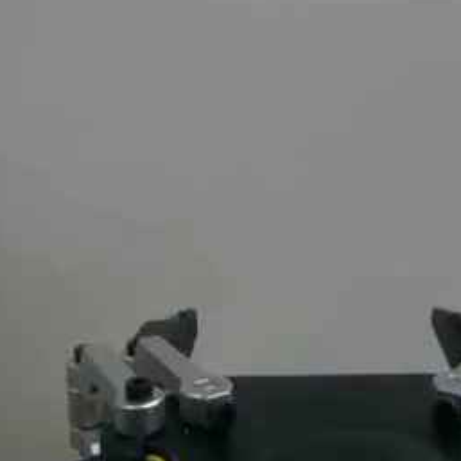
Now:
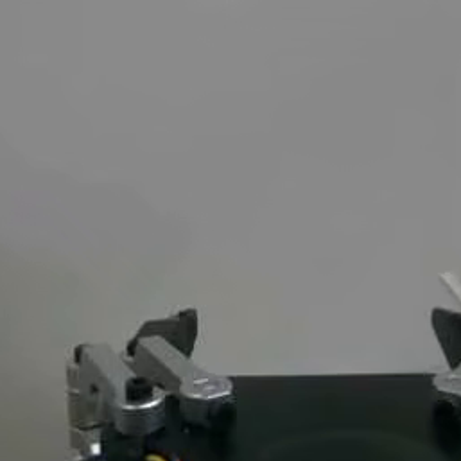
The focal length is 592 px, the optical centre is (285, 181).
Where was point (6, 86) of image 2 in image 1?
[62, 111]
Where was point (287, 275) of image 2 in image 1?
[327, 316]
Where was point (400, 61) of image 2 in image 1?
[455, 106]
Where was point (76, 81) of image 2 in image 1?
[129, 109]
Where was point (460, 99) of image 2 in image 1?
out of view
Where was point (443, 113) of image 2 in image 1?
out of view
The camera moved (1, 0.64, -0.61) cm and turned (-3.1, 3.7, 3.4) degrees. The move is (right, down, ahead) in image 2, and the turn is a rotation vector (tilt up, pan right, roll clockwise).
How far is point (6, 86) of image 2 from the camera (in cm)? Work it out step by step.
Same point in image 1: (62, 111)
Lens distortion: small
Corrected for the turn = (62, 111) rotated by (3.1, -3.7, -3.4) degrees = (10, 91)
Disparity in y = 91 - 86 = 5 px, too small to triangulate
Depth ≈ 73.3 cm
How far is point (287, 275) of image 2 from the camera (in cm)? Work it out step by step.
Same point in image 1: (327, 316)
Lens distortion: small
Corrected for the turn = (327, 316) rotated by (3.1, -3.7, -3.4) degrees = (295, 281)
Disparity in x = 295 - 287 = 8 px, too small to triangulate
Depth ≈ 72.5 cm
